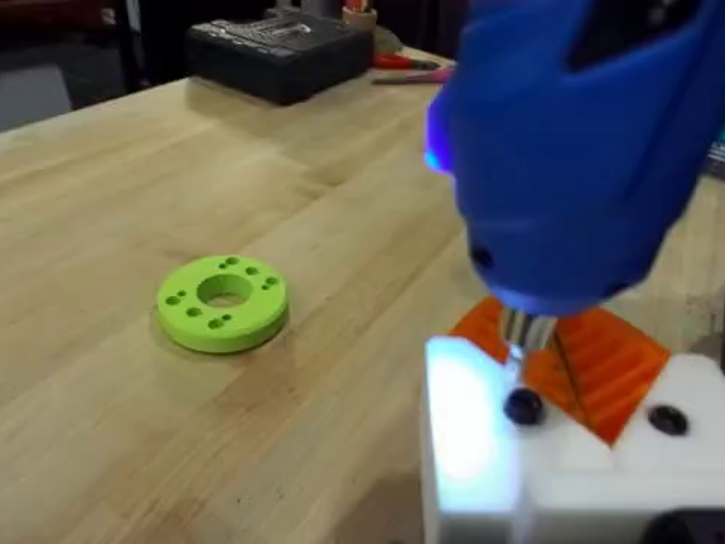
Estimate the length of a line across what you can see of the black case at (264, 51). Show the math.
Actual size ~ 23.5 cm
Edge pixels: (189, 33), (358, 74)
Size in the image = sqrt((358 - 189)**2 + (74 - 33)**2) = 174 px
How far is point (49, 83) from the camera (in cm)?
134.1
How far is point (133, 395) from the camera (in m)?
0.333
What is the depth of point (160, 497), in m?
0.286
